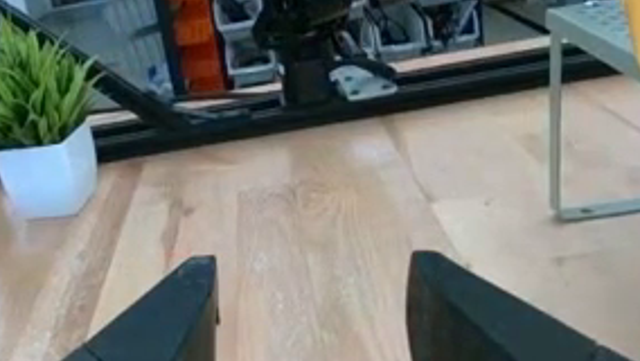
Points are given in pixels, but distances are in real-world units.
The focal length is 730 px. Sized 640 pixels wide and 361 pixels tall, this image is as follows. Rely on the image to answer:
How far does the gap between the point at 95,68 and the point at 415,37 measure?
5.739 feet

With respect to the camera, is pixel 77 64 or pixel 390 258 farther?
pixel 77 64

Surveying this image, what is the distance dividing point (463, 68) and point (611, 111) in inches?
6.58

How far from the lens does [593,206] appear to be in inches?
19.67

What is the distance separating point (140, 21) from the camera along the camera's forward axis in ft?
8.492

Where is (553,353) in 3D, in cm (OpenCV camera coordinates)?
(2.3, 1.7, 7.7)

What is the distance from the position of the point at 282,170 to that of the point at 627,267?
11.47 inches

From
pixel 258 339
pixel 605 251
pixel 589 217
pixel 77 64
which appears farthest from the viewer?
pixel 77 64

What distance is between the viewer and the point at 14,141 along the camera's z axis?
1.869 ft

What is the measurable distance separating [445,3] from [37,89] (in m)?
1.823

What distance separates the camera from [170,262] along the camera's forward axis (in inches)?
19.99

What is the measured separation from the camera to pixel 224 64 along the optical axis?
2.419m

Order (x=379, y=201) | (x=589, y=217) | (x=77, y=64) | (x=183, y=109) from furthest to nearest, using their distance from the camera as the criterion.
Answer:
(x=183, y=109) > (x=77, y=64) > (x=379, y=201) > (x=589, y=217)

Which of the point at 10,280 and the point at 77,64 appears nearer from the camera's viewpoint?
the point at 10,280

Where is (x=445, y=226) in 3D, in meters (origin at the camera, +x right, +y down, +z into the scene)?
(0.082, 0.031, 0.505)

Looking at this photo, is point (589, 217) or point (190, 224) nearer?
point (589, 217)

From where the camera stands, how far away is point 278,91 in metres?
0.771

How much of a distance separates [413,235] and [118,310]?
19.9cm

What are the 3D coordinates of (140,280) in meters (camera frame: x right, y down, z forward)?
(-0.123, 0.068, 0.489)

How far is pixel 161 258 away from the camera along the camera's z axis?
1.682ft

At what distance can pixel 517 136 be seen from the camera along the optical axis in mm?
627

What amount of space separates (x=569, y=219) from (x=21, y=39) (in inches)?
17.06

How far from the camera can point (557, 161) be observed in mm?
476
